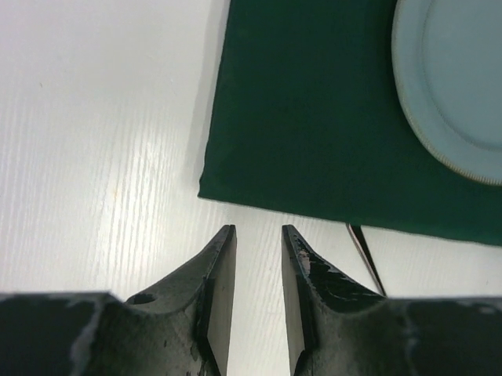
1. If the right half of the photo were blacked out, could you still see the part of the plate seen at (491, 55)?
no
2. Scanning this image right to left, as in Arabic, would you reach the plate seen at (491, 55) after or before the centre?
before
